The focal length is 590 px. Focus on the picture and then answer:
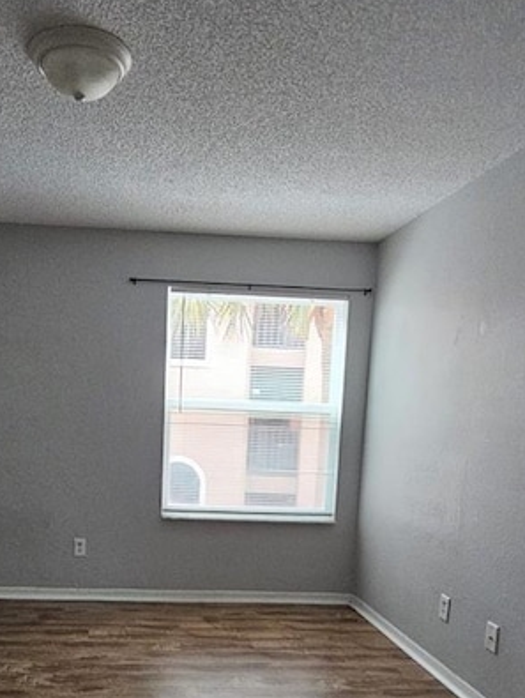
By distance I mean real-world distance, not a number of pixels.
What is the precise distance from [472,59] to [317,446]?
8.18 feet

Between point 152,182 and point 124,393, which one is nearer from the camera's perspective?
point 152,182

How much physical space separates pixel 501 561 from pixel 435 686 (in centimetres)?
74

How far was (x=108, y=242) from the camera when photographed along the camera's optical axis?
3.96 m

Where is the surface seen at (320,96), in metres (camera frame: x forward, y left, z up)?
(2.47, -0.17, 0.87)

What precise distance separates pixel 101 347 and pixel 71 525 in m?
1.22

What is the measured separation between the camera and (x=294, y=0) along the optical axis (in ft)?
6.39

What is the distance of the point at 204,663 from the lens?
2757 mm

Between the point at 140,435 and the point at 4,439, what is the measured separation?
91 centimetres

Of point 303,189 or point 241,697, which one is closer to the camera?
point 241,697

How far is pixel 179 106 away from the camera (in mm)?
2485

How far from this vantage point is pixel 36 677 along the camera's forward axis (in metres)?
2.38

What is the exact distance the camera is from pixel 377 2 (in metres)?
1.98

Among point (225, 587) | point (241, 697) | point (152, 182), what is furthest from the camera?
point (225, 587)

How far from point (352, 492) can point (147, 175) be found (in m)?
2.43

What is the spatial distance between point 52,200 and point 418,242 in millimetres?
2095

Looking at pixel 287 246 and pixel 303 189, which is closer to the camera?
pixel 303 189

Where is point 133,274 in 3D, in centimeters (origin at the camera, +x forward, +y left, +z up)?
(397, 88, 45)

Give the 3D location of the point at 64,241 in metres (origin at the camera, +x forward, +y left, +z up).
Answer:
(3.90, 1.32, 0.67)

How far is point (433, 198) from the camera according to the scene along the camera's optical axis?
357 centimetres

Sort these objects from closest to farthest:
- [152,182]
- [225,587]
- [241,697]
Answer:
[241,697]
[152,182]
[225,587]

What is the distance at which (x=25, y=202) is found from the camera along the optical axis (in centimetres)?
343

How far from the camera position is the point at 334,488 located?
13.5 ft
